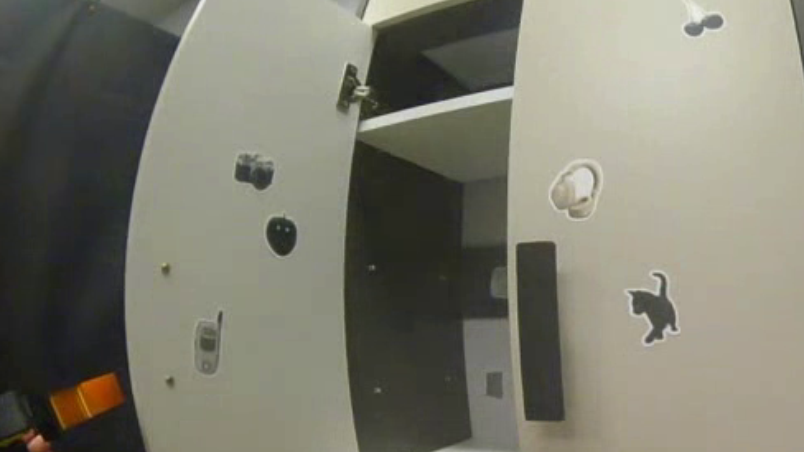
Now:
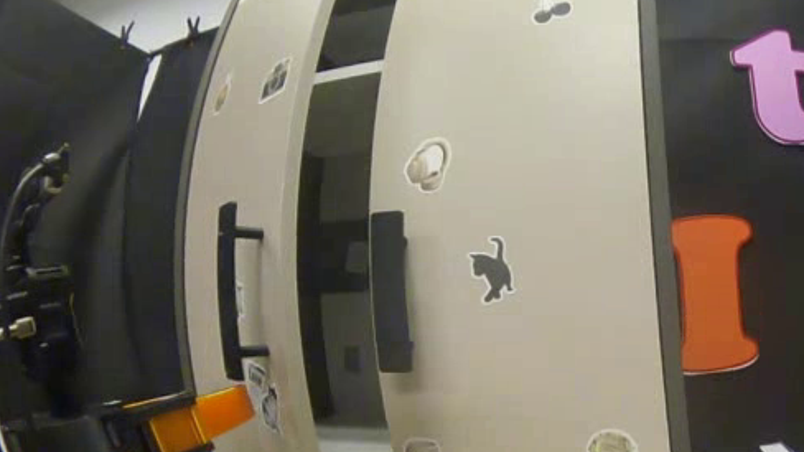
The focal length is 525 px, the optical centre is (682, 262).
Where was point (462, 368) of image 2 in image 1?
[621, 415]
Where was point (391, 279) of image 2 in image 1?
[541, 313]
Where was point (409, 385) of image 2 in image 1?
[563, 432]
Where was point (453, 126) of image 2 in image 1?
[602, 148]
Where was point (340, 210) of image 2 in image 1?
[481, 235]
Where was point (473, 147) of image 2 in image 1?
[628, 172]
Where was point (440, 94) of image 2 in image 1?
[583, 116]
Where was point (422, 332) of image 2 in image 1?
[577, 374]
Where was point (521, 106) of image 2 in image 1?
[678, 127]
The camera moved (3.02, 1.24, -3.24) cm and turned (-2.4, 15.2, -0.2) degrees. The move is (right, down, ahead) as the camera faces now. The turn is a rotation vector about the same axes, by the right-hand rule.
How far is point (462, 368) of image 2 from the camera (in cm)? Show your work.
Match in image 1: (621, 415)
Lens distortion: too large to triangulate
Depth by eye ≈ 40.5 cm
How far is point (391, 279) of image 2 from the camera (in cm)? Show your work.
Match in image 1: (541, 313)
Lens distortion: too large to triangulate
Depth by eye ≈ 37.8 cm
